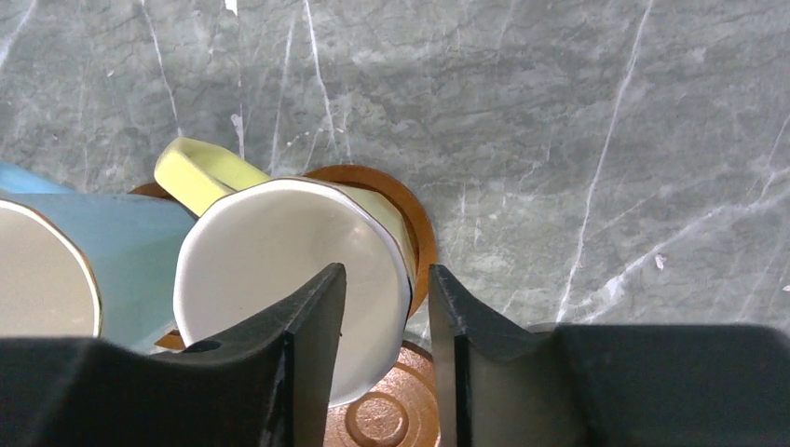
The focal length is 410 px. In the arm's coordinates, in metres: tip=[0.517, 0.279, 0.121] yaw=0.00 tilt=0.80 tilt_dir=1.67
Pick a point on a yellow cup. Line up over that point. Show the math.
Yellow cup: at (283, 225)
Where the gripper would land: (410, 241)
Error right in the picture ≈ -0.045 m
Error up in the picture ≈ 0.016 m
Picture right, in the arm's axes = (cos(yaw), sin(yaw)) = (cos(0.00), sin(0.00)) = (1.000, 0.000)
Picture up, in the arm's axes = (-sin(yaw), cos(yaw)) = (0.000, 1.000)
Move = error right * picture right + error up * picture up = -0.045 * (1.000, 0.000) + 0.016 * (0.000, 1.000) = (-0.045, 0.016) m
Target = tip + move = (0.517, 0.279) + (-0.045, 0.016) = (0.472, 0.295) m
Length of the move = sqrt((-0.045)^2 + 0.016^2) = 0.048 m
Lined up before moving (within 0.02 m)? 0.048 >= 0.02, so no
